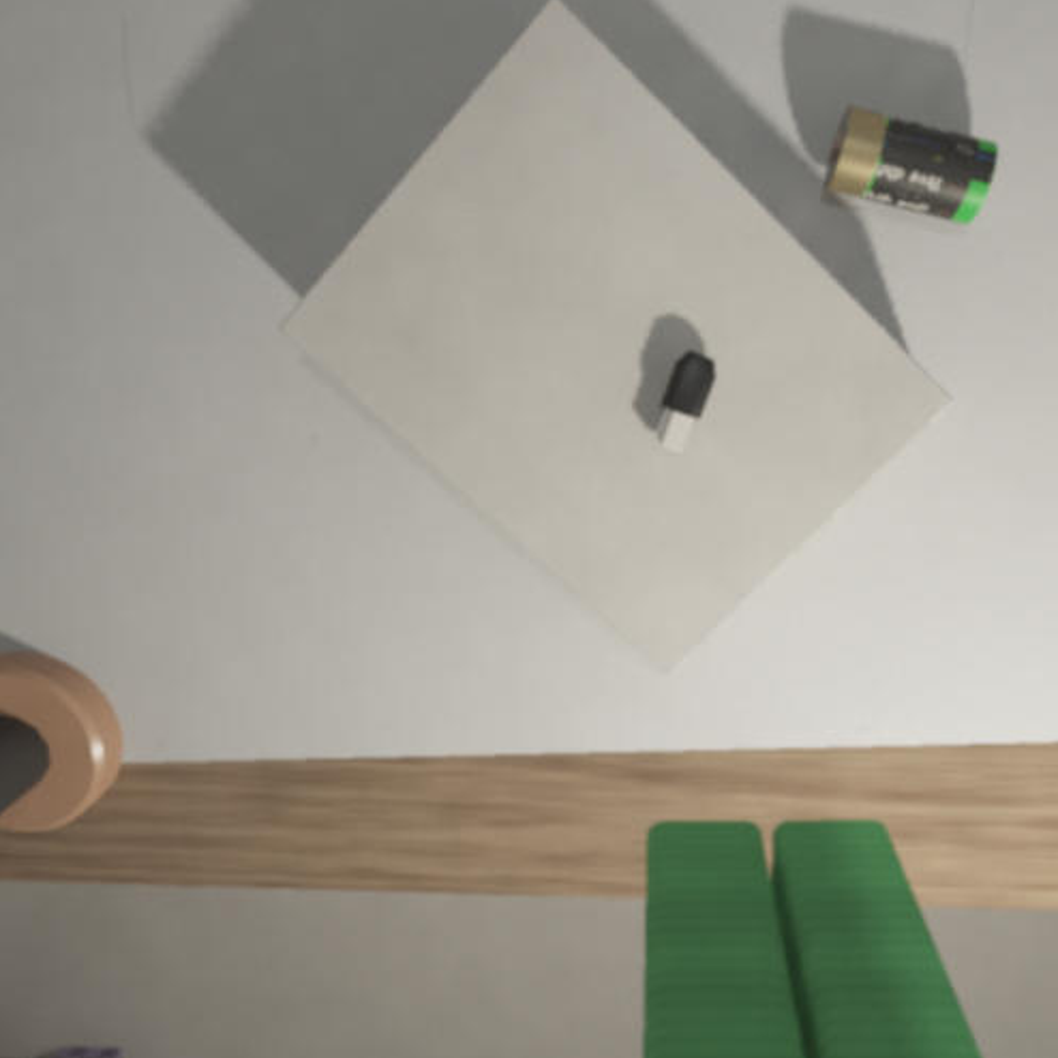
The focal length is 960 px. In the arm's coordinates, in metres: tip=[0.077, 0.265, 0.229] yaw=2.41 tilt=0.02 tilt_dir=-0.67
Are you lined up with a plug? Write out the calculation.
Plug: at (684, 399)
Where the gripper would land: (695, 426)
Gap right in the image ≈ -0.005 m
Gap up in the image ≈ 0.013 m
Image right, in the arm's axes = (cos(yaw), sin(yaw)) = (cos(2.41), sin(2.41)) = (-0.744, 0.668)
Image up, in the arm's axes = (-sin(yaw), cos(yaw)) = (-0.668, -0.744)
Move = gap right × image right + gap up × image up = -0.005 × (-0.744, 0.668) + 0.013 × (-0.668, -0.744) = (-0.005, -0.013) m
Goal = tip + move = (0.077, 0.265) + (-0.005, -0.013) = (0.072, 0.252) m
Distance to move = √((-0.005)² + (-0.013)²) = 0.014 m
Lined up (within 0.02 m)? 0.014 < 0.02, so yes
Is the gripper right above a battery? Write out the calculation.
Battery: at (911, 165)
Where the gripper would land: (695, 426)
Gap right in the image ≈ 0.085 m
Gap up in the image ≈ 0.099 m
Image right, in the arm's axes = (cos(yaw), sin(yaw)) = (cos(2.41), sin(2.41)) = (-0.744, 0.668)
Image up, in the arm's axes = (-sin(yaw), cos(yaw)) = (-0.668, -0.744)
Move = gap right × image right + gap up × image up = 0.085 × (-0.744, 0.668) + 0.099 × (-0.668, -0.744) = (-0.129, -0.017) m
Goal = tip + move = (0.077, 0.265) + (-0.129, -0.017) = (-0.052, 0.248) m
Distance to move = √((-0.129)² + (-0.017)²) = 0.130 m
Lined up (within 0.02 m)? 0.130 ≥ 0.02, so no
